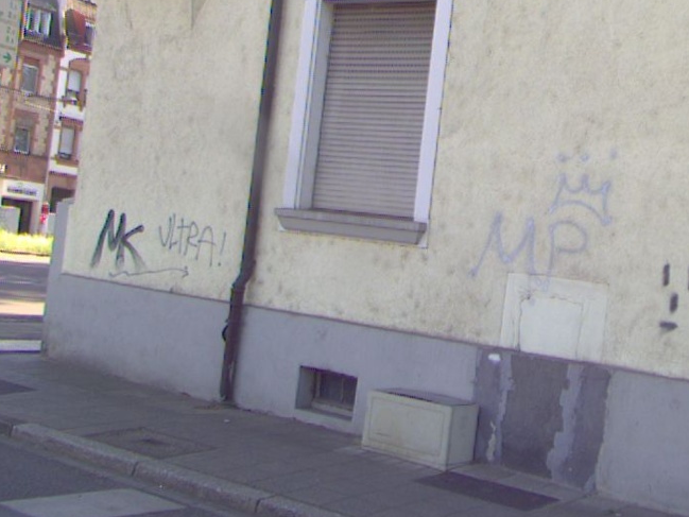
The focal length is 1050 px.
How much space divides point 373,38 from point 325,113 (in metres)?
0.74

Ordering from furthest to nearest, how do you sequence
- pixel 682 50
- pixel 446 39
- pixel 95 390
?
1. pixel 95 390
2. pixel 446 39
3. pixel 682 50

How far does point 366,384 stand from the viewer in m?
8.30

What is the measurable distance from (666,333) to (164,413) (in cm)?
407

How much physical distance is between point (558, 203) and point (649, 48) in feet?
3.99

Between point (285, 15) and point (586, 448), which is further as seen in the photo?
point (285, 15)

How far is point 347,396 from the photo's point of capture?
28.6 feet

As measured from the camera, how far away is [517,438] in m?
7.39

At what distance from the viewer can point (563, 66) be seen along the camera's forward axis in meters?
7.47

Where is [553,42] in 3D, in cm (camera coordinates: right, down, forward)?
(153, -151, 752)

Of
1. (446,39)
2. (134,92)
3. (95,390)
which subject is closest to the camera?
(446,39)

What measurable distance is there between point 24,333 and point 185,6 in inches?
204

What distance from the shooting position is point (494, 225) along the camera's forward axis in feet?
25.5

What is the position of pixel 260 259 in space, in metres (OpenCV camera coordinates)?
(-0.70, 0.01, 9.23)

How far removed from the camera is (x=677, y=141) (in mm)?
6885

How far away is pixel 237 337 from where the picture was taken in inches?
357

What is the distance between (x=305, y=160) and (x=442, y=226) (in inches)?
61.5

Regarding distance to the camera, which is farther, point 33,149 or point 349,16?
point 33,149

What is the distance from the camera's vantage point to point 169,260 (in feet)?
32.6

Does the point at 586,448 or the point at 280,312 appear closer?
the point at 586,448

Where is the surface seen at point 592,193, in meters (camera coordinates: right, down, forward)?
(1.76, -0.45, 7.25)

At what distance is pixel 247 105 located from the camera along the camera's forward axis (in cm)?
944

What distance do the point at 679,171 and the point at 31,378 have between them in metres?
6.01
